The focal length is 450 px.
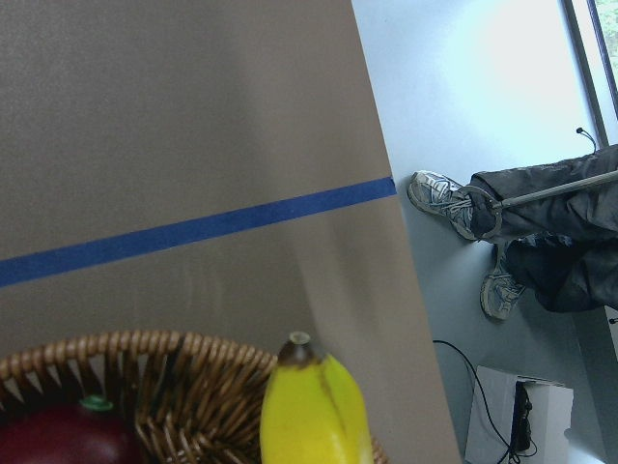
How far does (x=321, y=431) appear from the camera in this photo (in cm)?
13.3

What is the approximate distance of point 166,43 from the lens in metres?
0.20

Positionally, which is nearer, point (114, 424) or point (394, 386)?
point (114, 424)

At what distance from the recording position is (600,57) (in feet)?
4.99

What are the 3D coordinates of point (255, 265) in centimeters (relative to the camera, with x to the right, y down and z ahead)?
(-2.5, 1.6, 21.0)

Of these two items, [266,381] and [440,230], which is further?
[440,230]

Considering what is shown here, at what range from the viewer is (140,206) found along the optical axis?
0.635 ft

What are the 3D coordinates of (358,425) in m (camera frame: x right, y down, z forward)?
(0.016, 0.062, 0.141)

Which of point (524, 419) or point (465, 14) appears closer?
point (524, 419)

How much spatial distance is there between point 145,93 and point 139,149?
0.084ft

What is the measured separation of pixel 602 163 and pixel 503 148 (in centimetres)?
45.7

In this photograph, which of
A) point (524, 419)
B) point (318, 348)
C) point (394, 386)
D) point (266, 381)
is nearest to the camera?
point (318, 348)

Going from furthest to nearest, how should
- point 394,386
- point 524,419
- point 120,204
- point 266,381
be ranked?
1. point 524,419
2. point 394,386
3. point 120,204
4. point 266,381

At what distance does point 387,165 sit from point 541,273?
1.07m

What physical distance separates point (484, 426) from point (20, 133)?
1.27 m

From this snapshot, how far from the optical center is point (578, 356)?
1391 millimetres

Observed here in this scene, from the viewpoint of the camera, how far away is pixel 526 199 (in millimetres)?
1049

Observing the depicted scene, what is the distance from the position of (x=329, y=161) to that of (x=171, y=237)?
86mm

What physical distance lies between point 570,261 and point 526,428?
0.45m

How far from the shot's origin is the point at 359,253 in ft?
0.75

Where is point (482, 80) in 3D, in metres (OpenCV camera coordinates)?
(0.525, -0.454, 1.351)

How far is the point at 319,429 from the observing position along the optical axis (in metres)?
0.13

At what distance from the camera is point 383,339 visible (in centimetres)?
23.1
